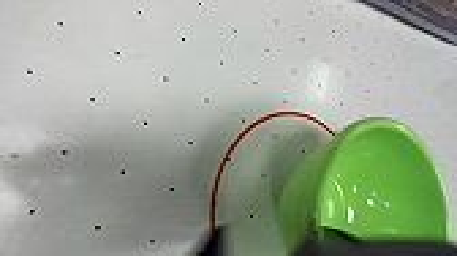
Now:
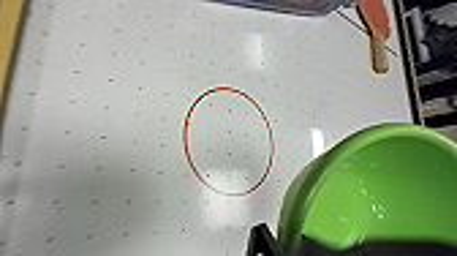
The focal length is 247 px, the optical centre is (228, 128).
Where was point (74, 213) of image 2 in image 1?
out of view
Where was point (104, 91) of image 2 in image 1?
[94, 74]
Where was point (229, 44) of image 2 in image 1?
[322, 46]
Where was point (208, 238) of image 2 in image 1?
out of view
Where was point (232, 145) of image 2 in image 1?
hidden
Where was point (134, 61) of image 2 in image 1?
[163, 36]
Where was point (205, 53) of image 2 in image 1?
[283, 49]
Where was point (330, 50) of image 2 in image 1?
out of view
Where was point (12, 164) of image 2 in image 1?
out of view
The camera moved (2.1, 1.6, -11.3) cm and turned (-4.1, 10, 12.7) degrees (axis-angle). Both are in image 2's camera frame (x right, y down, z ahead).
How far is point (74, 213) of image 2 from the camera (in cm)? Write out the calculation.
In image 1: out of view, so can't triangulate
Depth: about 18.8 cm
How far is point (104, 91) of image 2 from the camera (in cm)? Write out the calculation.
In image 1: (94, 74)
Lens distortion: small
Without the rotation = (94, 74) rotated by (4.1, -10, -12.7) degrees = (17, 88)
Shift in x = 17 - 104 = -87 px
Pixels from centre = 17 - 228 = -211 px
Depth = (focal length * move right - pixels from centre * move ahead) / shift = (247 * 2.1 - (-211) * (-11.3)) / (-87) = (518.7 - 2384.3) / (-87) = -1865.6 / (-87) = 21.4 cm
